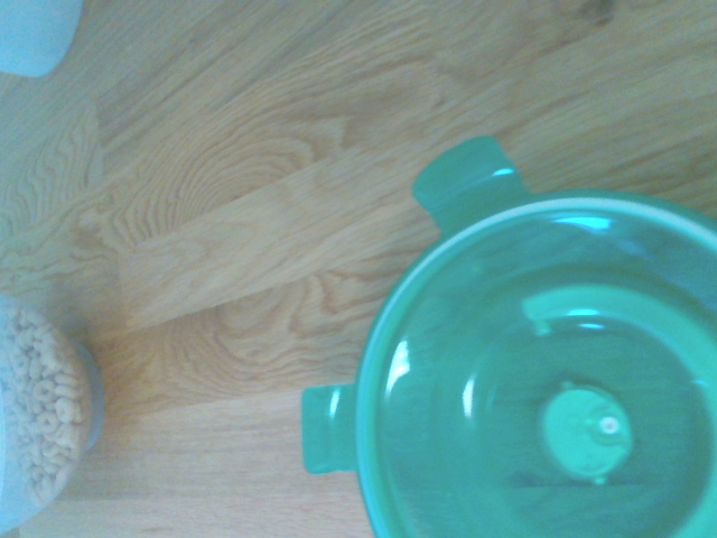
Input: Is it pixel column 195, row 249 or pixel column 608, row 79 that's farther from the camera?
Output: pixel column 195, row 249
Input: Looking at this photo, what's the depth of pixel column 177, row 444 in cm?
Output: approximately 38.6 centimetres
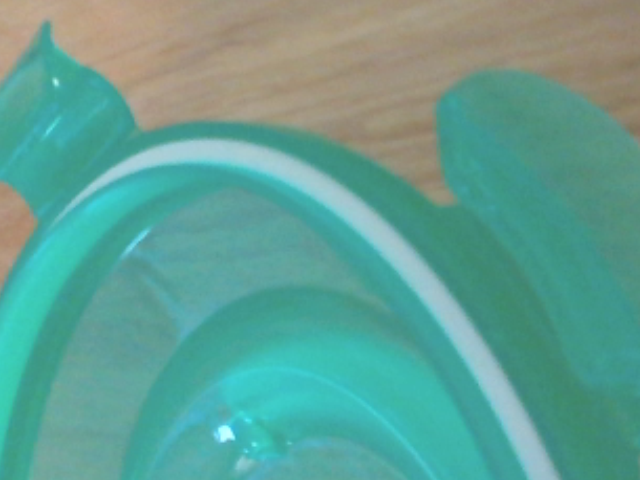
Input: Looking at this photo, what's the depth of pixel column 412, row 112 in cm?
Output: approximately 23.3 centimetres
